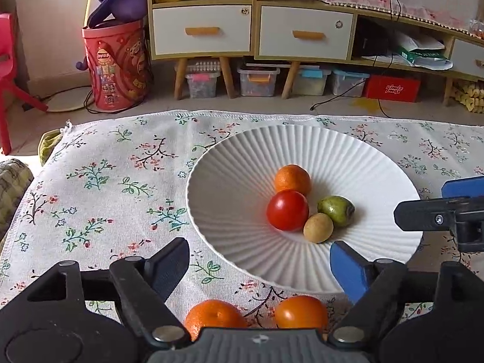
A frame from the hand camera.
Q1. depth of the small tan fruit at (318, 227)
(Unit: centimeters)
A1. It's 24.7 cm away.

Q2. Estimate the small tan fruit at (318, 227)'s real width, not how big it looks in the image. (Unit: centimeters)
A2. Something like 2.4 cm.

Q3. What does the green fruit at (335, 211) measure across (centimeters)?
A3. Around 3.1 cm, I'd say.

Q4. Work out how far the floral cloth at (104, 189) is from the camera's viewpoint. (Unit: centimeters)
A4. Looks like 29.0 cm.

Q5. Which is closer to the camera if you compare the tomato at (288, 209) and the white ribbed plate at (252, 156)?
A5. The tomato is closer.

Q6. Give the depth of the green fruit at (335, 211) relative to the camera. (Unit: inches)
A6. Roughly 10.2 in.

